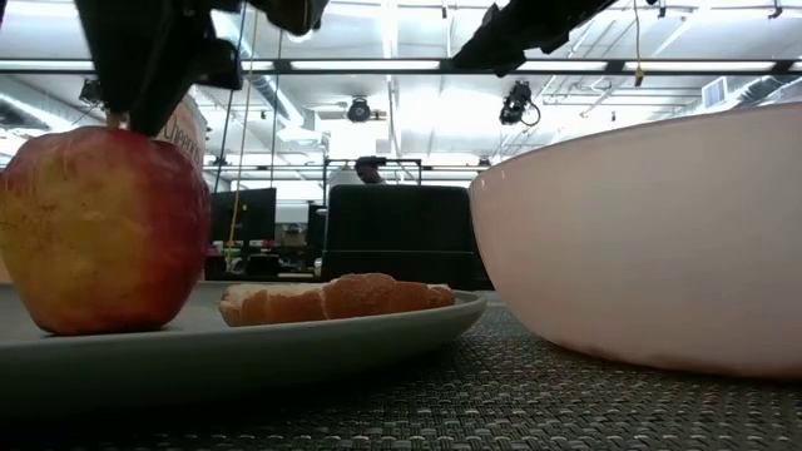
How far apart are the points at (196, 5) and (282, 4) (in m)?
0.05
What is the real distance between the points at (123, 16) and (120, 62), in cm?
2.0
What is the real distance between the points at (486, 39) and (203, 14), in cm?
20.2
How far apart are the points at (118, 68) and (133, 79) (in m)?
0.007
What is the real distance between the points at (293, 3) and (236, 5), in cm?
4.2
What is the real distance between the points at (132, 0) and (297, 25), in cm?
9.3
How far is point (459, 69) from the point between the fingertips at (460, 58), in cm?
1.4
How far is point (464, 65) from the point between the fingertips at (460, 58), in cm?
1.5
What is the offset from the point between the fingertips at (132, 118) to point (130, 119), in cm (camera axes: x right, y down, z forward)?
-0.9, -0.3, 1.3
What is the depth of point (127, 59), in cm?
18.2
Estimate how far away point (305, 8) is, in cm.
23.5
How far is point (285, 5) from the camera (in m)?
0.24
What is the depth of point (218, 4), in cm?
25.0
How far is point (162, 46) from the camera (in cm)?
23.1
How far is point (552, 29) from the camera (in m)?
0.32
